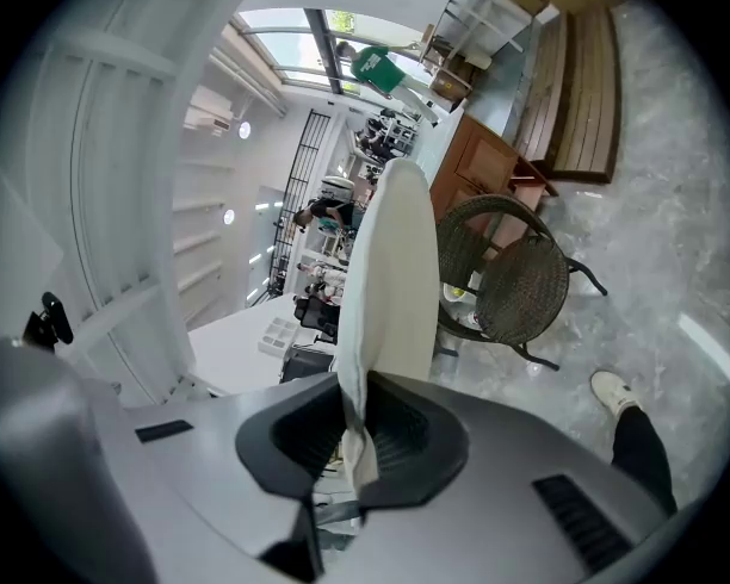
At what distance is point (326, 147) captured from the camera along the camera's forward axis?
534.5cm

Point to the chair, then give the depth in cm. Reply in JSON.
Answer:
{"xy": [520, 284], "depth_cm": 54.1}

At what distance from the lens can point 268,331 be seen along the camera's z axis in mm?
4210

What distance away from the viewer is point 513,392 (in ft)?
2.383

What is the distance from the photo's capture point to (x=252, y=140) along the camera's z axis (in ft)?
14.999

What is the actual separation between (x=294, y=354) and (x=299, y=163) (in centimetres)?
676.7

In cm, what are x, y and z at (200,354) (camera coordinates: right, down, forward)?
(-298.1, 116.7, 251.4)

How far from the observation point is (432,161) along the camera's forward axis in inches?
28.77

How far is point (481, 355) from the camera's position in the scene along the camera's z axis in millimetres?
1048

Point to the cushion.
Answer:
(393, 272)

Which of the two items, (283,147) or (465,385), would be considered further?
(283,147)

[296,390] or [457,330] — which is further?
[457,330]

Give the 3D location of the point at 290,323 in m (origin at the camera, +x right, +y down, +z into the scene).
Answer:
(-2.053, 0.880, 4.725)

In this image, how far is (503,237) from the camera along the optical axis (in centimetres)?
97.9

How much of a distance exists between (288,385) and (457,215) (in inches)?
32.73

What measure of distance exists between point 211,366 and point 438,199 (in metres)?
3.864

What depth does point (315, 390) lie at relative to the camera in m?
0.079

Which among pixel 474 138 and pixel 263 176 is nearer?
pixel 474 138

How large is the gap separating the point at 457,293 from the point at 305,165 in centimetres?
726.4
